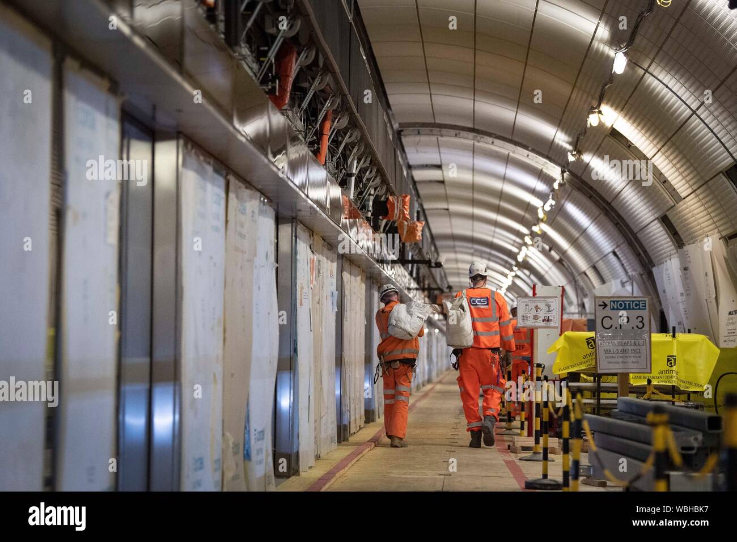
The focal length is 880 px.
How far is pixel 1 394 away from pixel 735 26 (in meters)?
8.83

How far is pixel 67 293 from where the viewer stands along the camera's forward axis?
4.10 metres

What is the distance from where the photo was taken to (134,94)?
4.71m

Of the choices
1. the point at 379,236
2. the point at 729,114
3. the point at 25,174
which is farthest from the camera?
the point at 379,236

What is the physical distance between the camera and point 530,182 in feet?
76.4

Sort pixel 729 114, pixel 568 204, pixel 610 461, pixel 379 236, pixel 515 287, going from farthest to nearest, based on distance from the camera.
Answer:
pixel 515 287 > pixel 568 204 > pixel 379 236 > pixel 729 114 > pixel 610 461

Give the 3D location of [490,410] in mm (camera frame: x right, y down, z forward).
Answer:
(1528, 1748, 10953)

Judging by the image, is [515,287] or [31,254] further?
[515,287]

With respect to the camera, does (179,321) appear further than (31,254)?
Yes

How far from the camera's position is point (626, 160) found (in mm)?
16312

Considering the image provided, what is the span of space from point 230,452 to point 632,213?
1479 cm

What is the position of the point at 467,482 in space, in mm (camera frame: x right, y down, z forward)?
(912, 1940, 8023)

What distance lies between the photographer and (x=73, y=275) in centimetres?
417

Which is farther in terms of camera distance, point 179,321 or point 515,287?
point 515,287

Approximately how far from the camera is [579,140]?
54.9ft

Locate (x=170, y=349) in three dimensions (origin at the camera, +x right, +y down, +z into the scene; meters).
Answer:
(-1.16, 0.46, 5.13)

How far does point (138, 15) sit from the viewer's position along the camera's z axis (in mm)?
4258

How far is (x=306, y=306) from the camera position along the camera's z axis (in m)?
9.14

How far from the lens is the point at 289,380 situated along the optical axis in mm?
8633

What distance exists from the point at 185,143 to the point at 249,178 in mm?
1540

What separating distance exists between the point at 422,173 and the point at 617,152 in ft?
31.2

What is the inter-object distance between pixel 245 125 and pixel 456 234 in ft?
105

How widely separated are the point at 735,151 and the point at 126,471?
10.2 meters
